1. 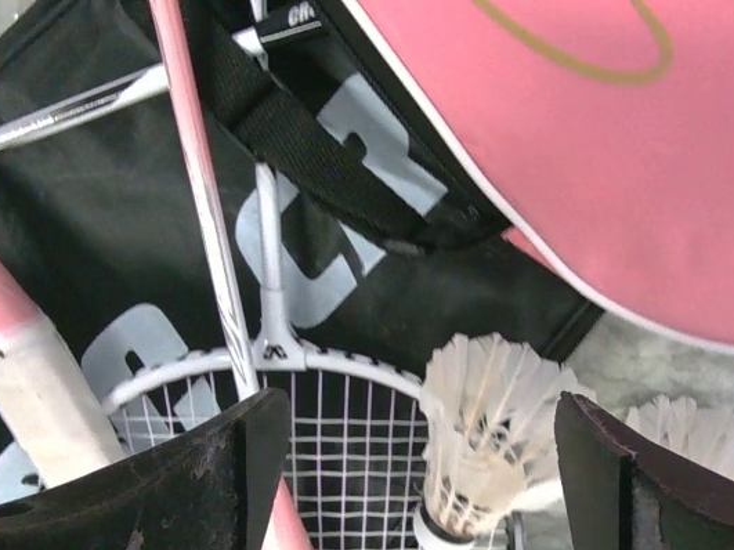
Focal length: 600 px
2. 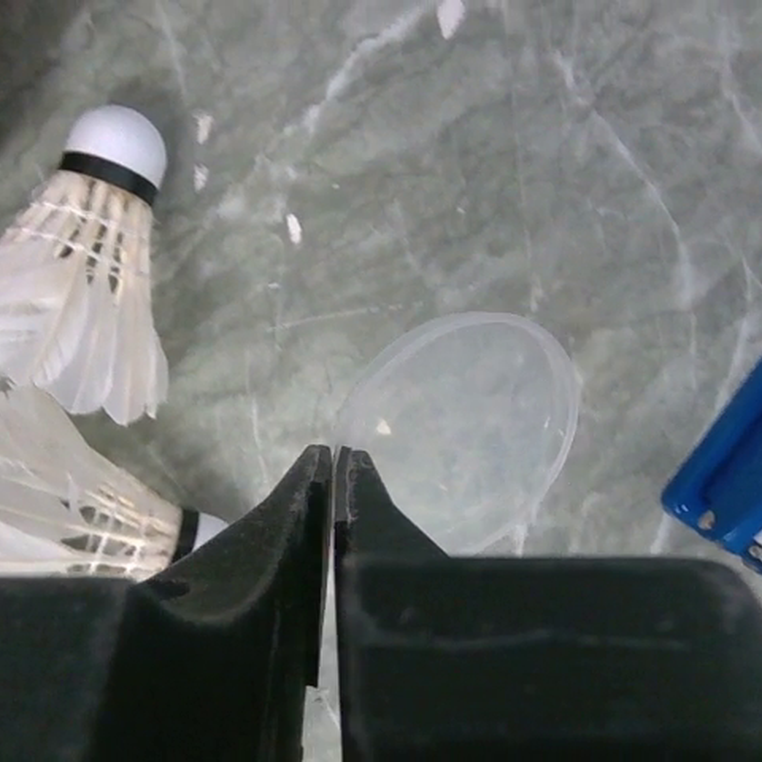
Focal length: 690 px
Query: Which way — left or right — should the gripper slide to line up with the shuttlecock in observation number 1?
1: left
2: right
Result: 2: right
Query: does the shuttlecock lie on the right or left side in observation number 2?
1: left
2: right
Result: 1: left
